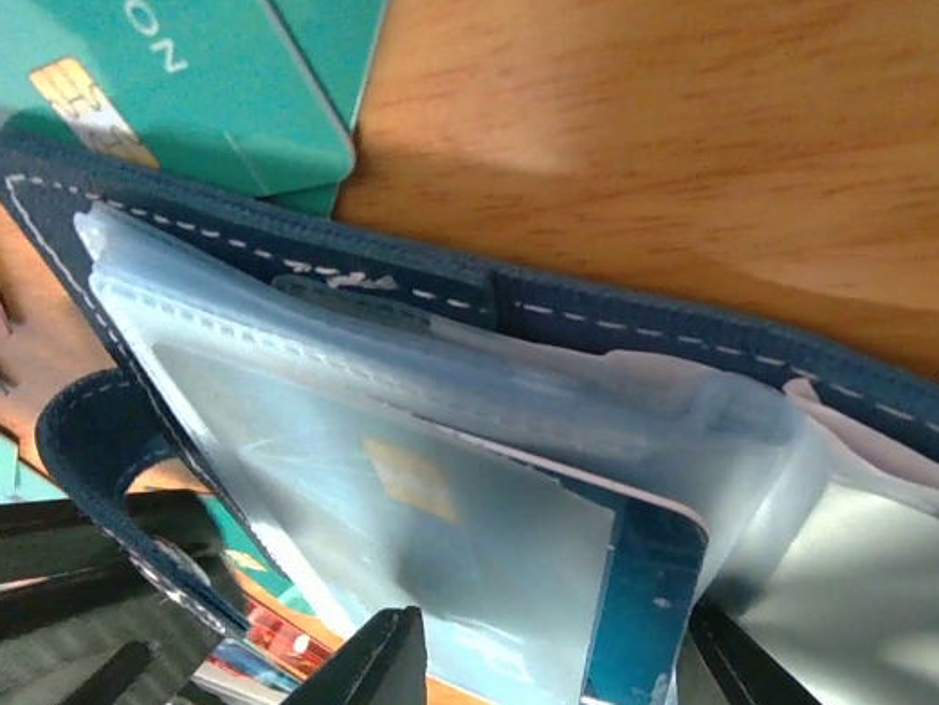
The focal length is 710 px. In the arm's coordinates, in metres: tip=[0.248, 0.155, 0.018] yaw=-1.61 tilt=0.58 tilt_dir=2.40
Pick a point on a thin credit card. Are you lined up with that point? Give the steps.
Thin credit card: at (173, 69)
Where the gripper would land: (551, 644)
Error right in the picture ~ -0.037 m
Error up in the picture ~ 0.069 m
Picture right, in the arm's axes = (cos(yaw), sin(yaw)) = (cos(-1.61), sin(-1.61)) = (-0.039, -0.999)
Picture up, in the arm's axes = (-sin(yaw), cos(yaw)) = (0.999, -0.039)
Move = error right * picture right + error up * picture up = -0.037 * (-0.039, -0.999) + 0.069 * (0.999, -0.039) = (0.070, 0.034) m
New position = tip + move = (0.248, 0.155) + (0.070, 0.034) = (0.318, 0.189) m
Length of the move = sqrt(0.070**2 + 0.034**2) = 0.078 m
Lined up (within 0.02 m)? 0.078 >= 0.02, so no
